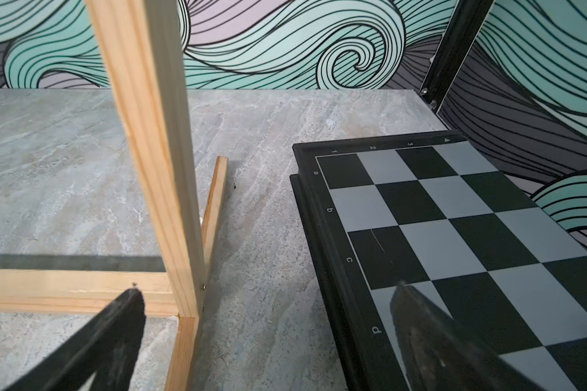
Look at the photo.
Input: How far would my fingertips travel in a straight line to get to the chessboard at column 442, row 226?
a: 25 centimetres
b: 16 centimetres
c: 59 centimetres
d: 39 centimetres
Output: b
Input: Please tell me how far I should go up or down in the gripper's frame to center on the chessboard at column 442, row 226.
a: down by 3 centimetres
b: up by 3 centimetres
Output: a
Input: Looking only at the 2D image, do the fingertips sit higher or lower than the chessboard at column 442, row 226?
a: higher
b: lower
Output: b
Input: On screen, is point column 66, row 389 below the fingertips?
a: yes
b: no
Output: a
